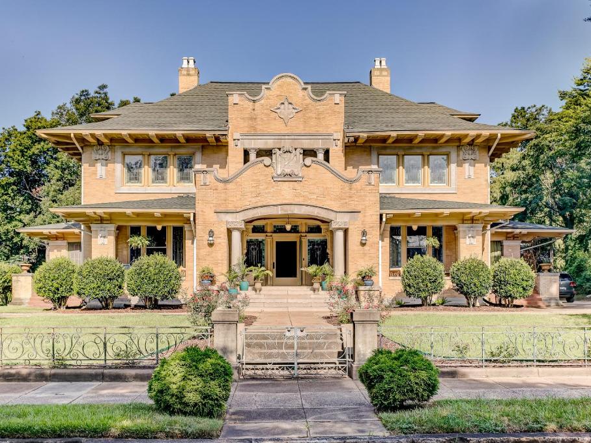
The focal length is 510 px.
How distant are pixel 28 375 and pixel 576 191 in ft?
127

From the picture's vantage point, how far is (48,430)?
21.1 ft

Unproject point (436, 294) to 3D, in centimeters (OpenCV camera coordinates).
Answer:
(630, 328, 2297)

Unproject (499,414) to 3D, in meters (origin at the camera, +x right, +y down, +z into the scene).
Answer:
(2.83, 2.68, 7.16)

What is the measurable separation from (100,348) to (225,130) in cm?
1402

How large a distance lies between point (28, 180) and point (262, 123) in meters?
31.1

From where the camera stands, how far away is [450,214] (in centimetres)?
2312

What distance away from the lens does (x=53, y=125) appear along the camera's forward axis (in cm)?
4517

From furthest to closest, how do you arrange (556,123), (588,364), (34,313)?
(556,123), (34,313), (588,364)

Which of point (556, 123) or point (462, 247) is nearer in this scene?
point (462, 247)

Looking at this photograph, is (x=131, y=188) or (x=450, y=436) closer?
(x=450, y=436)

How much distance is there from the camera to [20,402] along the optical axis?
8.12 metres

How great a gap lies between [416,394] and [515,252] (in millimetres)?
20974

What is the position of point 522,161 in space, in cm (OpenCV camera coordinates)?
(1829, -487, 4161)

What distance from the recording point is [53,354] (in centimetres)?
979

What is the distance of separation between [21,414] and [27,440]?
1.06 meters

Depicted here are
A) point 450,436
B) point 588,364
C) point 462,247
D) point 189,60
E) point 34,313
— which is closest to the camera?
point 450,436

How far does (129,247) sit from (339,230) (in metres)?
9.97

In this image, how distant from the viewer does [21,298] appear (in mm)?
23728

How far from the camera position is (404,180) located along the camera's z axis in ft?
83.3

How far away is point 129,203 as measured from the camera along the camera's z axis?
22.9 meters

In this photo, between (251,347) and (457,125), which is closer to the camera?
(251,347)

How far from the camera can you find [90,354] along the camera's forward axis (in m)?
11.3
